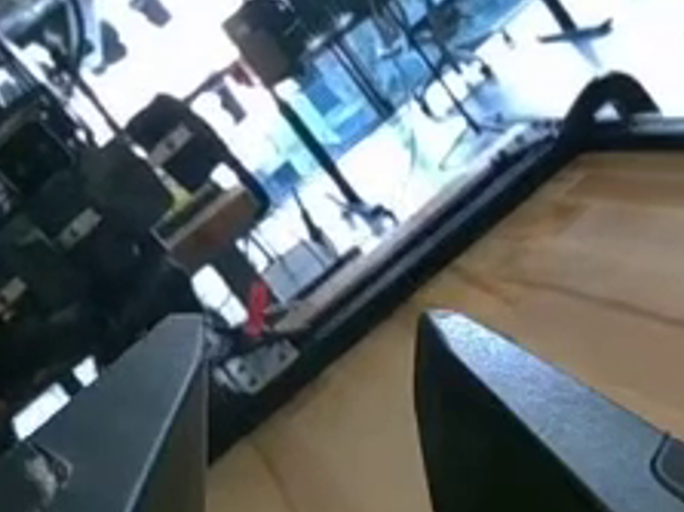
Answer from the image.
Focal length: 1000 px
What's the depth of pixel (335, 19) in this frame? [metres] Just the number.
4.411
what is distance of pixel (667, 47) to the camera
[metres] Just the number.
3.832
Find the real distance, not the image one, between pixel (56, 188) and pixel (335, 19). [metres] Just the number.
3.947
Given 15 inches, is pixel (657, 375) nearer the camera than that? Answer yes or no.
No.
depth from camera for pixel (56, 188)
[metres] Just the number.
0.599
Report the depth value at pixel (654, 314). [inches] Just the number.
21.5
